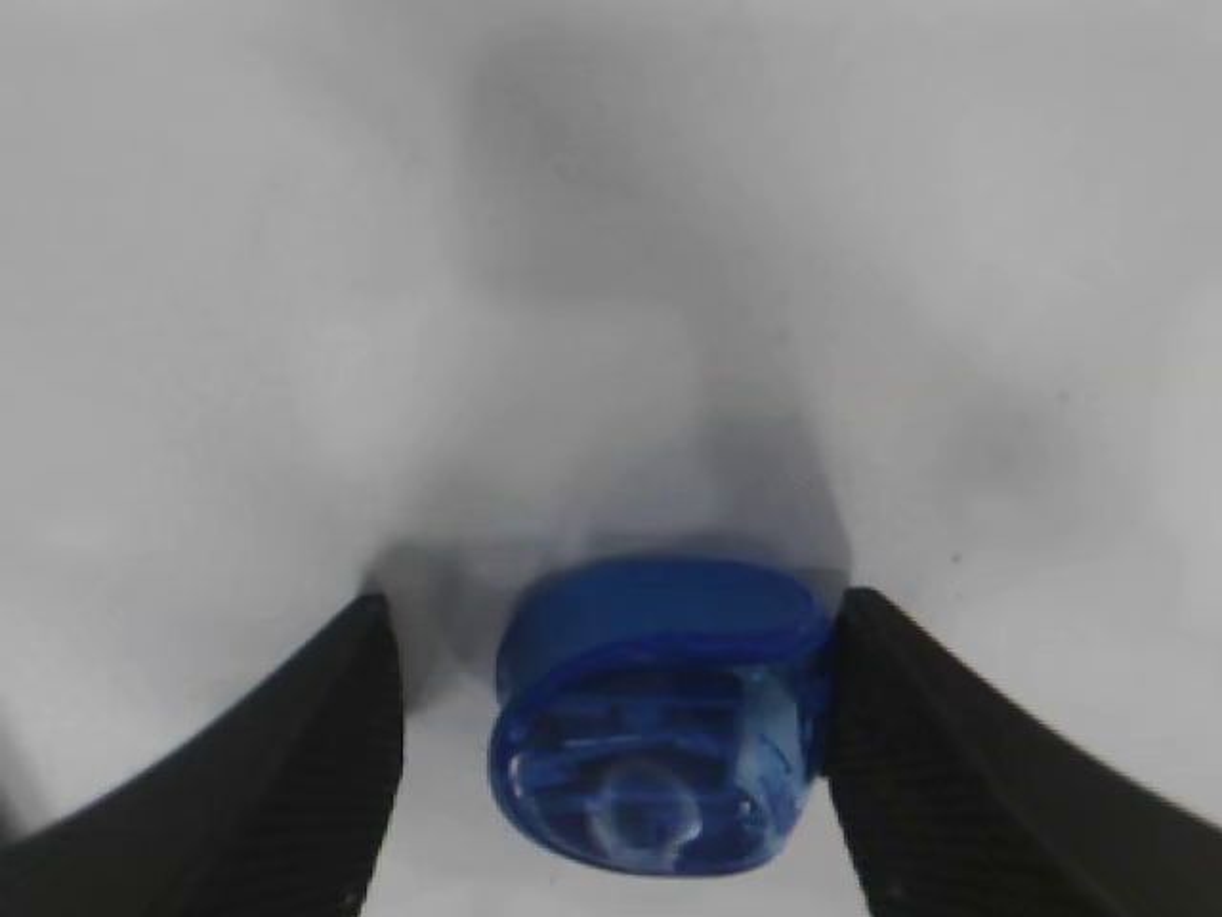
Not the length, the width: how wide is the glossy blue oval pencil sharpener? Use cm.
The physical width of the glossy blue oval pencil sharpener comes out to 4 cm.
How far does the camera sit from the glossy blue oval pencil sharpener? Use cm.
The scene depth at the glossy blue oval pencil sharpener is 10 cm.
